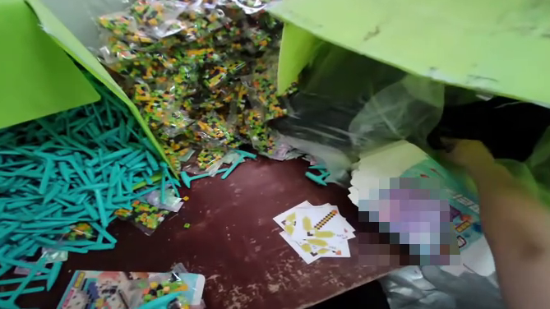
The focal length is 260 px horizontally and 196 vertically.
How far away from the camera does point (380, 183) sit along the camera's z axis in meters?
0.506

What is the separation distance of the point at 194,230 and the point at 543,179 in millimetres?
702

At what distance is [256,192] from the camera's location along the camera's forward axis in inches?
22.62

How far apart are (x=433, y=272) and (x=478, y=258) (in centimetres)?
15.0

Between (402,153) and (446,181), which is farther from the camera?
(402,153)

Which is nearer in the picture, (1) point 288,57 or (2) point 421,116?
(1) point 288,57

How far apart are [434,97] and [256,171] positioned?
1.322 ft

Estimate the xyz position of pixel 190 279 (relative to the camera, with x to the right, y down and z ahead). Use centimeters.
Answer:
(-13.8, 27.2, 40.2)

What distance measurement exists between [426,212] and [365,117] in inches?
10.51

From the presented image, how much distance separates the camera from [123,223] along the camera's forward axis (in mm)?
522

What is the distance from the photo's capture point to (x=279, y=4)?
0.418 metres

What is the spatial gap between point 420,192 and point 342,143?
20.3cm

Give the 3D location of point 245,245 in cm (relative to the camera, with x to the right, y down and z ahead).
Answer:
(-5.7, 23.1, 48.1)

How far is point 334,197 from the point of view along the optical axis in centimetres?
55.0

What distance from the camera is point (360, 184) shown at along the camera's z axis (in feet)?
1.678

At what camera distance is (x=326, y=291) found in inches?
16.71

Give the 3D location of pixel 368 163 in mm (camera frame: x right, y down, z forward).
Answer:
(195, 26, 554)

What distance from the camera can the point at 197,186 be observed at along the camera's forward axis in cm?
59.2

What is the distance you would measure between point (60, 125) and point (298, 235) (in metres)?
0.573

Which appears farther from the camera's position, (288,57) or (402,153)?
(402,153)

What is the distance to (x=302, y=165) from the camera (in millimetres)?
631
